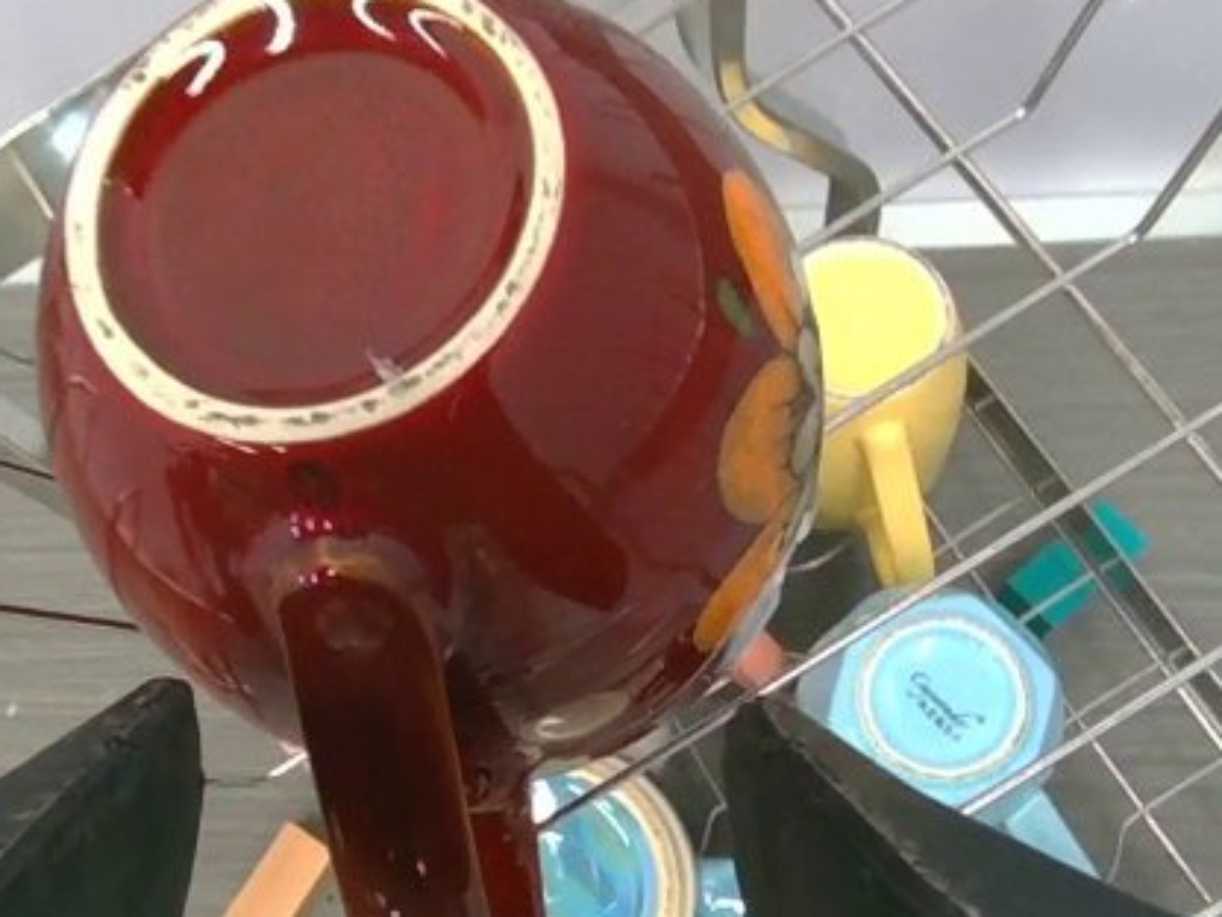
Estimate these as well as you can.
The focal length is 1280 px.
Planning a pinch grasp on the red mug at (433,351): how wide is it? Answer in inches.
3.3 in.
